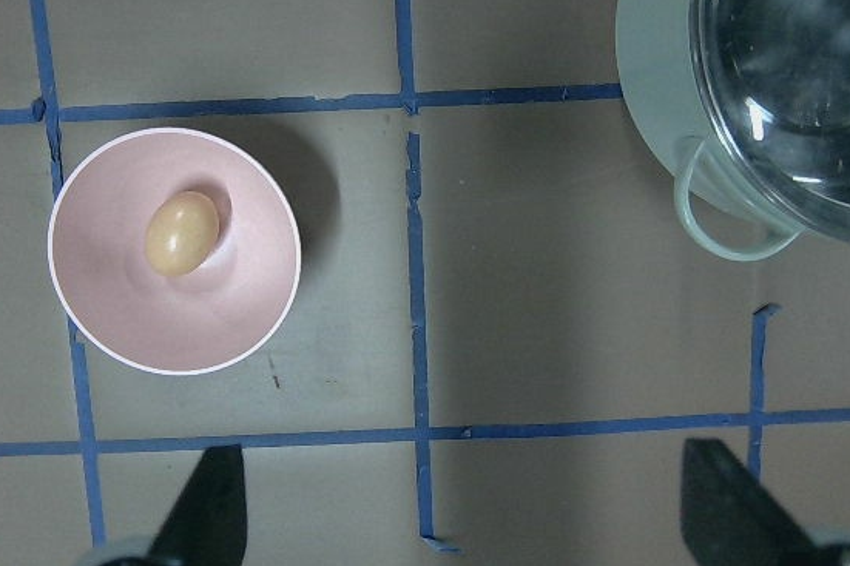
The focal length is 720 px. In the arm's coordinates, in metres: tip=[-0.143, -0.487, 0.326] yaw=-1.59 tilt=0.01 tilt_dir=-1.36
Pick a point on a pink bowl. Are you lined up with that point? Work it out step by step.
Pink bowl: pixel (193, 324)
Spot straight below the gripper: (418, 235)
Gap right in the image ≈ -0.149 m
Gap up in the image ≈ -0.052 m
Image right, in the arm's axes = (cos(yaw), sin(yaw)) = (cos(-1.59), sin(-1.59)) = (-0.019, -1.000)
Image up, in the arm's axes = (-sin(yaw), cos(yaw)) = (1.000, -0.019)
Move = gap right · image right + gap up · image up = -0.149 · (-0.019, -1.000) + (-0.052) · (1.000, -0.019) = (-0.049, 0.150) m
New position = tip + move = (-0.143, -0.487) + (-0.049, 0.150) = (-0.192, -0.337) m
Length of the move = √((-0.049)² + 0.150²) = 0.158 m
Lined up (within 0.02 m)? 0.158 ≥ 0.02, so no
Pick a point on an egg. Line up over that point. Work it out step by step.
Egg: pixel (184, 229)
Spot straight below the gripper: (418, 235)
Gap right in the image ≈ -0.147 m
Gap up in the image ≈ 0.013 m
Image right, in the arm's axes = (cos(yaw), sin(yaw)) = (cos(-1.59), sin(-1.59)) = (-0.019, -1.000)
Image up, in the arm's axes = (-sin(yaw), cos(yaw)) = (1.000, -0.019)
Move = gap right · image right + gap up · image up = -0.147 · (-0.019, -1.000) + 0.013 · (1.000, -0.019) = (0.016, 0.147) m
New position = tip + move = (-0.143, -0.487) + (0.016, 0.147) = (-0.127, -0.340) m
Length of the move = √(0.016² + 0.147²) = 0.148 m
Already lined up (within 0.02 m)? 0.148 ≥ 0.02, so no
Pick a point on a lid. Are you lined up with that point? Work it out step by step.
Lid: pixel (790, 20)
Spot straight below the gripper: (418, 235)
Gap right in the image ≈ 0.222 m
Gap up in the image ≈ 0.133 m
Image right, in the arm's axes = (cos(yaw), sin(yaw)) = (cos(-1.59), sin(-1.59)) = (-0.019, -1.000)
Image up, in the arm's axes = (-sin(yaw), cos(yaw)) = (1.000, -0.019)
Move = gap right · image right + gap up · image up = 0.222 · (-0.019, -1.000) + 0.133 · (1.000, -0.019) = (0.129, -0.225) m
New position = tip + move = (-0.143, -0.487) + (0.129, -0.225) = (-0.014, -0.712) m
Length of the move = √(0.129² + (-0.225)²) = 0.259 m
Lined up (within 0.02 m)? 0.259 ≥ 0.02, so no
